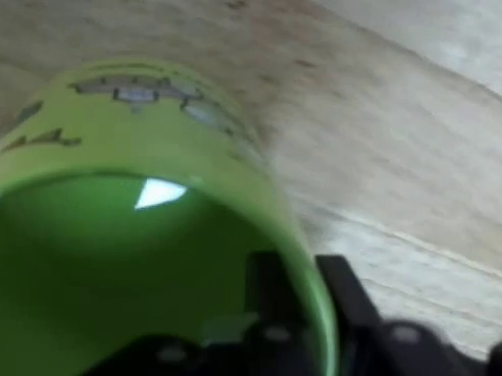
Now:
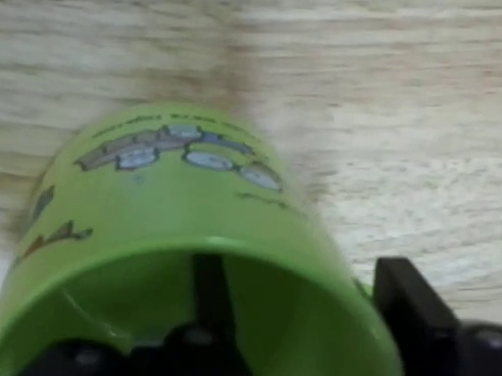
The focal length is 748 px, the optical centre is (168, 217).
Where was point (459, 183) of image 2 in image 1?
out of view
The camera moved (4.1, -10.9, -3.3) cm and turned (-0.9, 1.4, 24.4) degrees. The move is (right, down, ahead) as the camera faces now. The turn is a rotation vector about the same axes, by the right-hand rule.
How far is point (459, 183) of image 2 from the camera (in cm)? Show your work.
Match in image 1: out of view, so can't triangulate
Depth by eye ≈ 26.8 cm
